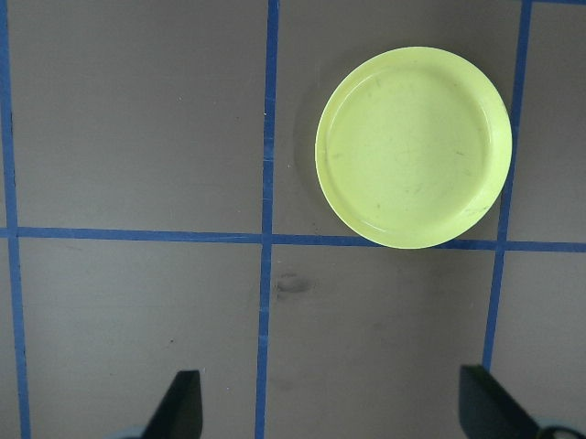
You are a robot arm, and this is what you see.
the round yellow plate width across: 18 cm
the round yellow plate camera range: 40 cm
